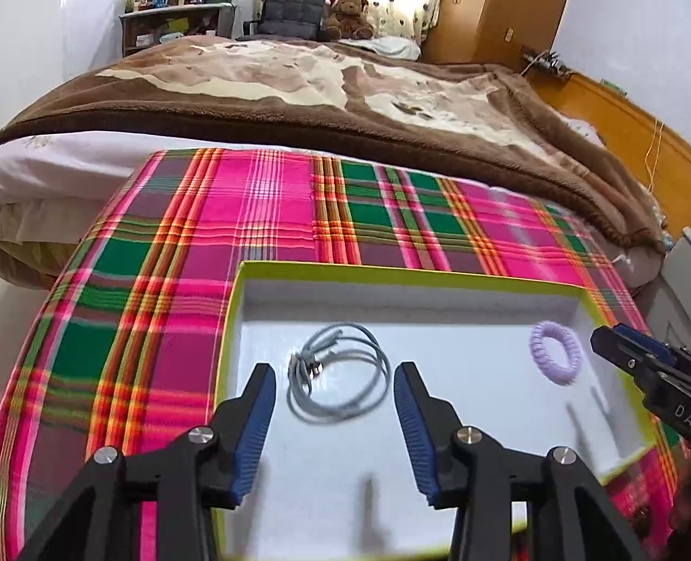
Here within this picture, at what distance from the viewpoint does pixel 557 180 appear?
1.727ft

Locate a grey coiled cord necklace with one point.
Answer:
(339, 379)

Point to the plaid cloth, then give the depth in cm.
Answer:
[230, 238], 23.5 cm

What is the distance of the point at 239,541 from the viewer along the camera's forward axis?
0.344 feet

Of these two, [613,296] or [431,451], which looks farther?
[613,296]

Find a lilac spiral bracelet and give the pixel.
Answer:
(556, 350)

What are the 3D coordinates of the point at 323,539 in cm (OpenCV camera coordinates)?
(-0.8, 11.4, 11.3)

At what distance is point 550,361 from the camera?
203 mm

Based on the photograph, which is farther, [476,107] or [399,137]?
[476,107]

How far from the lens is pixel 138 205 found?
0.237 m

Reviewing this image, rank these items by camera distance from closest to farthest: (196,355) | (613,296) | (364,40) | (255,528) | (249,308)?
(255,528) → (196,355) → (249,308) → (613,296) → (364,40)

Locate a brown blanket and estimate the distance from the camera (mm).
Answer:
[339, 93], 745 mm

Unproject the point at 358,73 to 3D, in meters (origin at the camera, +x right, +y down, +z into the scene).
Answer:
(0.051, -0.716, 0.989)

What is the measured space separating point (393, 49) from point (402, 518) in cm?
243.2

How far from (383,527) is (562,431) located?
14.0 centimetres

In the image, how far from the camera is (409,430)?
95 millimetres

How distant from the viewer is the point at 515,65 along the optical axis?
4.958 ft

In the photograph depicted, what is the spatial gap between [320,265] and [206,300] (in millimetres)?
75

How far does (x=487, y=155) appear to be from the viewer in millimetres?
512

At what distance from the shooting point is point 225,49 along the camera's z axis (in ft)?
3.353

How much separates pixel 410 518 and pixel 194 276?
7.50 inches
